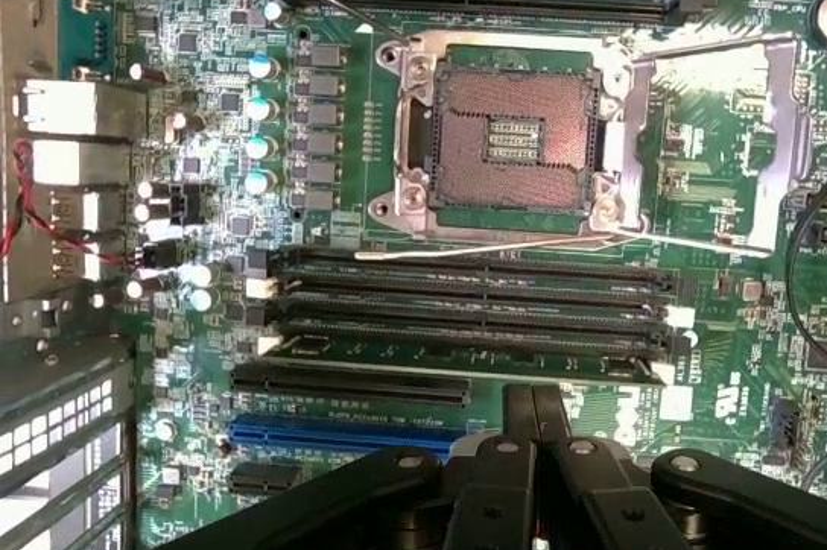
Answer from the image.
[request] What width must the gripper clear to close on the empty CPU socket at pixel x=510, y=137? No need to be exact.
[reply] roughly 2 inches
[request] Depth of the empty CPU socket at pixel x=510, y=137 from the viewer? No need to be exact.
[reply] roughly 9 inches
